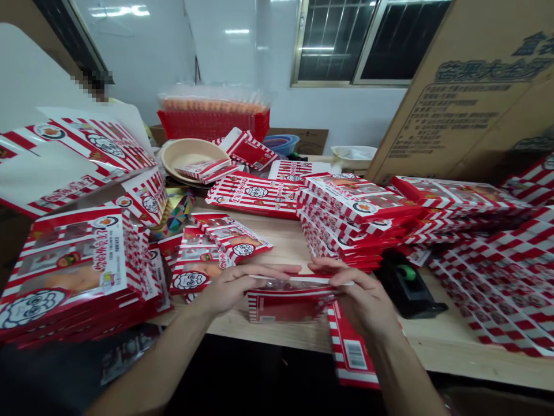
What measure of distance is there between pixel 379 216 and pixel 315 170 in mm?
522

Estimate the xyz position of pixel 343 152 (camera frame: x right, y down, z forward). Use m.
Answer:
(0.380, -0.434, 1.097)

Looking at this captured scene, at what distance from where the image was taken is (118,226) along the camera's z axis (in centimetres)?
30.4

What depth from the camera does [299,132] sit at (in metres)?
1.898

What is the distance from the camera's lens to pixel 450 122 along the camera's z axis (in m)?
0.402

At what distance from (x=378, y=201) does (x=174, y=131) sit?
890 millimetres

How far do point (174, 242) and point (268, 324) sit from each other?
0.347m

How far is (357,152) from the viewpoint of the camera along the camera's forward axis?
1.105m

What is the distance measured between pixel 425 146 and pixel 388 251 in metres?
0.331

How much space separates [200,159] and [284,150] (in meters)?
0.430

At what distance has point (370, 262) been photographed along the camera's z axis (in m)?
0.445

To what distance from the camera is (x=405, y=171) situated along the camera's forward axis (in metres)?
0.496

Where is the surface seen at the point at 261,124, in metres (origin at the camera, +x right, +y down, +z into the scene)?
(-0.069, -0.473, 0.772)

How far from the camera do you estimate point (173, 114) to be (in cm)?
72.3

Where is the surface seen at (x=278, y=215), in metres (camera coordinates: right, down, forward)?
(0.001, 0.031, 0.610)

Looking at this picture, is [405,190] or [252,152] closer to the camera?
[405,190]

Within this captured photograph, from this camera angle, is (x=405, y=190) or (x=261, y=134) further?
(x=261, y=134)

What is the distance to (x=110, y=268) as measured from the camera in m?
0.236

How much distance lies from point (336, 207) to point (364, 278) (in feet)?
0.574

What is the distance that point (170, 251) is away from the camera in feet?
1.494
